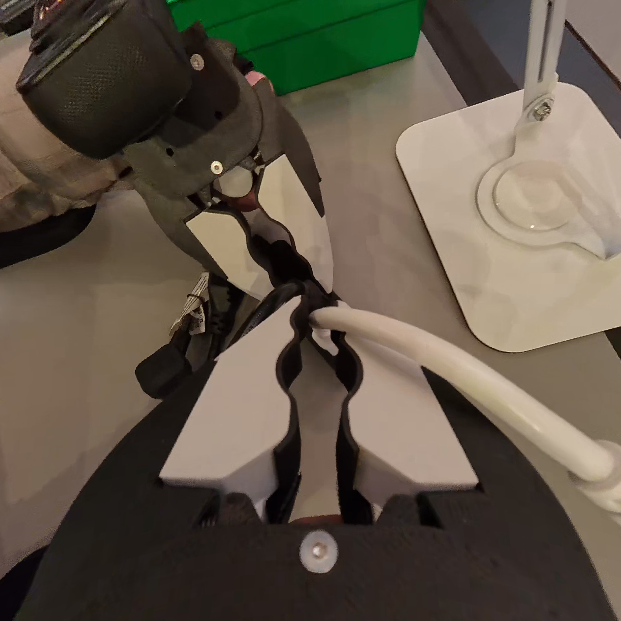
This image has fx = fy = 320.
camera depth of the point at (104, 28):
8.3 cm.
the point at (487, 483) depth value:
6.0 cm.
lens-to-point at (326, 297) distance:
20.7 cm.
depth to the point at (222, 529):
5.0 cm.
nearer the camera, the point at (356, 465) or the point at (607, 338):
The point at (356, 465).
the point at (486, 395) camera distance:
7.6 cm.
